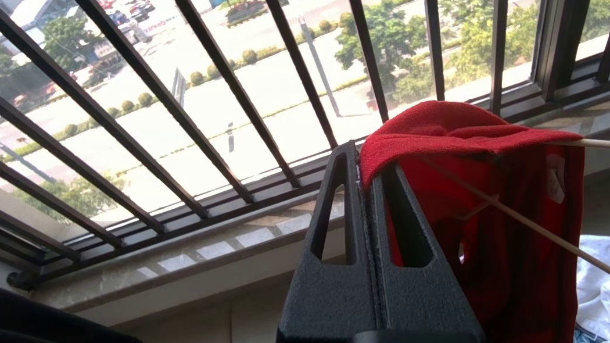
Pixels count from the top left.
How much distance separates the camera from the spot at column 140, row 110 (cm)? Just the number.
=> 80.1
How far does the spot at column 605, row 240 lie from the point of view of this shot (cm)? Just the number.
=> 62.9
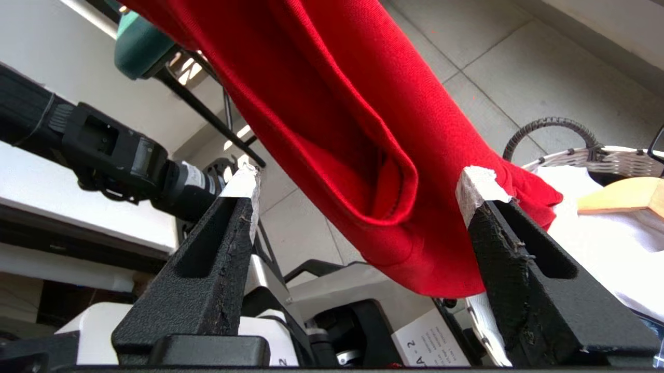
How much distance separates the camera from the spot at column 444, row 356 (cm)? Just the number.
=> 52.3
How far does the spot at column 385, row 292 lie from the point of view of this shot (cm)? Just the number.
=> 62.6
